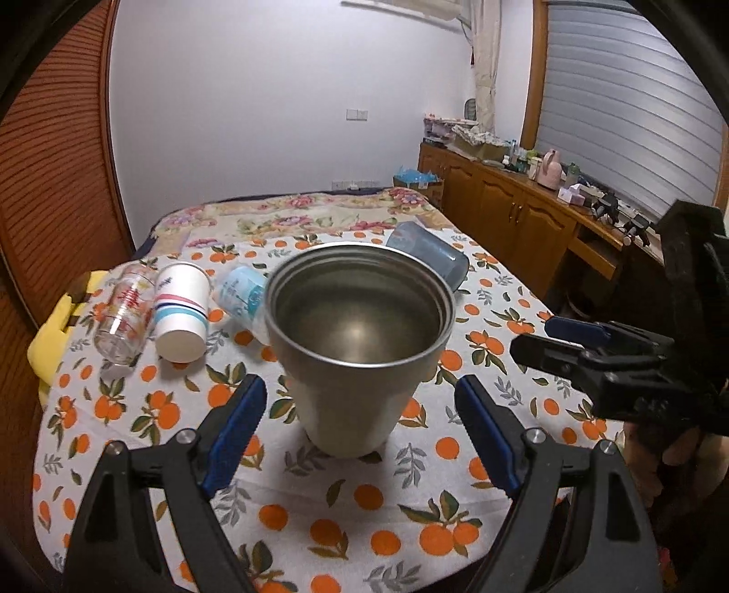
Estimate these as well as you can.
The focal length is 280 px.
In this photo, of the spot at pixel x=233, y=219 and the steel cup at x=359, y=346, the more distant one is the spot at pixel x=233, y=219.
Comparing how far the orange-print tablecloth at x=365, y=516 and the spot at pixel x=149, y=278 are from the camera, the farther is the spot at pixel x=149, y=278.
The estimated distance from the steel cup at x=359, y=346 to the spot at pixel x=325, y=293 is 4.0 centimeters.
